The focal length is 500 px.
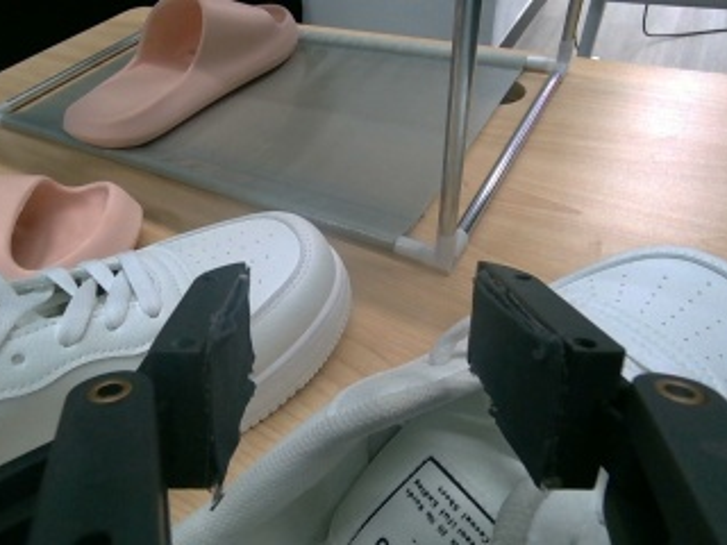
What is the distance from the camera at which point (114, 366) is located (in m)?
0.171

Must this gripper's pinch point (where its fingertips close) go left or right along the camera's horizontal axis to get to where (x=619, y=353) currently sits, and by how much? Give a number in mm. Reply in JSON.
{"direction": "right", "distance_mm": 37}

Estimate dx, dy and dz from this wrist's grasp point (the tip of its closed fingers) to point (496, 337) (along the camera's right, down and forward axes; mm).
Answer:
(25, 5, -21)

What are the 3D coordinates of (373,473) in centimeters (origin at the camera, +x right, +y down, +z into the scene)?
(0.3, 6.4, 15.9)

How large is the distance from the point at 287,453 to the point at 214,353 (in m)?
0.060

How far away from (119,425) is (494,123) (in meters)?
0.379

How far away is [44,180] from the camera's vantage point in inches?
11.35

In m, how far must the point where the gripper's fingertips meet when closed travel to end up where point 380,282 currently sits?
0.172

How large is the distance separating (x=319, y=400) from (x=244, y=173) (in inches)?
7.83

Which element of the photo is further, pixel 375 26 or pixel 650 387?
pixel 375 26

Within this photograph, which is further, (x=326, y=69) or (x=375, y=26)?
(x=375, y=26)

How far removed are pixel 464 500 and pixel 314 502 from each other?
4.5 cm

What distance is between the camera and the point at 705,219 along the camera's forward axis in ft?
1.006

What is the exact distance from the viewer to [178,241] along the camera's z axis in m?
0.228

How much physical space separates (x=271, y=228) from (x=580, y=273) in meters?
0.136

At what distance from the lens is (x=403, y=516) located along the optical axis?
0.468 feet

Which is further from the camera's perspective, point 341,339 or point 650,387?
point 341,339

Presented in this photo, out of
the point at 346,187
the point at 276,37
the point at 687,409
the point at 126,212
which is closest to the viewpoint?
the point at 687,409

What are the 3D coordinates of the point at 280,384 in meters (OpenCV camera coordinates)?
(-0.038, 0.051, 0.221)

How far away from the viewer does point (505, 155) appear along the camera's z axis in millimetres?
350

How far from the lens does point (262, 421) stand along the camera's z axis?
22.9 cm

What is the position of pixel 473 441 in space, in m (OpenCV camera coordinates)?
(0.033, 0.051, 0.152)

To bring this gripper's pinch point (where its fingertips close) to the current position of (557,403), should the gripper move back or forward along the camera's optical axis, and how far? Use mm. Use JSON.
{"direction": "back", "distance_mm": 38}

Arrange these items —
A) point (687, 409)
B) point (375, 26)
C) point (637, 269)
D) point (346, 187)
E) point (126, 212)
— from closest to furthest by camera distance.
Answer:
point (687, 409) → point (637, 269) → point (126, 212) → point (346, 187) → point (375, 26)

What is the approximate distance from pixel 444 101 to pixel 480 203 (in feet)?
0.453

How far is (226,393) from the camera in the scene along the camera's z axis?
0.263ft

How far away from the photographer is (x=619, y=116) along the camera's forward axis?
15.20 inches
